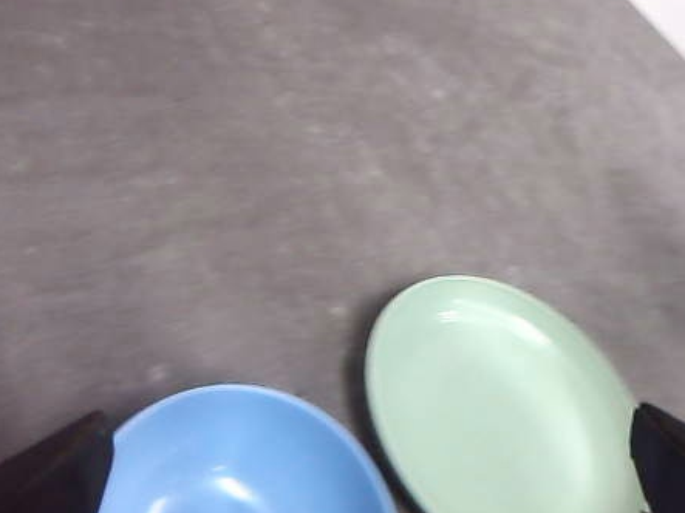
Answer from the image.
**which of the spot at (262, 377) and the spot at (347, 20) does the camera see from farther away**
It's the spot at (347, 20).

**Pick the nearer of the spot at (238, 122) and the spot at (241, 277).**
The spot at (241, 277) is nearer the lens.

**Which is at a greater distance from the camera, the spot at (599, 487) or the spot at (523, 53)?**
The spot at (523, 53) is the more distant one.

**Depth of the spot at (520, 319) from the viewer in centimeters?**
Estimated at 49.2 centimetres.

